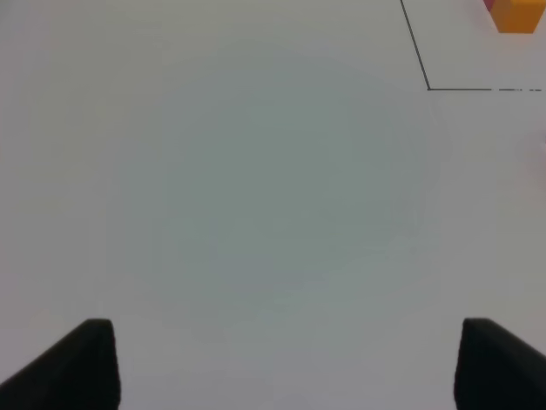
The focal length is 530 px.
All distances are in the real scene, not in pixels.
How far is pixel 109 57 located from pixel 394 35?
0.279 m

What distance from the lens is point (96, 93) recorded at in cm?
47.0

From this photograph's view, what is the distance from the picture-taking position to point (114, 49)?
50.7 centimetres

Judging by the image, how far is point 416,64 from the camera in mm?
509

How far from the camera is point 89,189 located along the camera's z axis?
407 millimetres

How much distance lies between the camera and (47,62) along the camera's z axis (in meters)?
0.492

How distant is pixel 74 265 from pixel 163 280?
6.2 centimetres

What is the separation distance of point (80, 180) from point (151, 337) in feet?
0.477

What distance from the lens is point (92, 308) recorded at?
34.8cm

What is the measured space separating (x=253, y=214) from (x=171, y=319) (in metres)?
0.100

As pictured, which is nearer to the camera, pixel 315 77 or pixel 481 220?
pixel 481 220

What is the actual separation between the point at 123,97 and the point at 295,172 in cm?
17.0

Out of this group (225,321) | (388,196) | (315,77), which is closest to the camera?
(225,321)

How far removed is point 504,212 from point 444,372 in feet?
0.470

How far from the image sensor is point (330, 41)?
1.726ft

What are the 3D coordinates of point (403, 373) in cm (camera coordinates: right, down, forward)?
(8.1, 10.5, 33.0)

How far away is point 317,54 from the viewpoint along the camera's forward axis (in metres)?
0.514

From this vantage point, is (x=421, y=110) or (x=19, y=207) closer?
(x=19, y=207)

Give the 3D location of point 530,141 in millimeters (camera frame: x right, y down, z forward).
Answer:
(220, -54, 453)

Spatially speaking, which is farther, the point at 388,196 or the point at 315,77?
the point at 315,77

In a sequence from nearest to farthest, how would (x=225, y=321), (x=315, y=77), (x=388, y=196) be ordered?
(x=225, y=321)
(x=388, y=196)
(x=315, y=77)

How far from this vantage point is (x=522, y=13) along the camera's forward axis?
1.712 ft

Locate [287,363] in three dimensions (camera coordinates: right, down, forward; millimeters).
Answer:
(9, 99, 331)
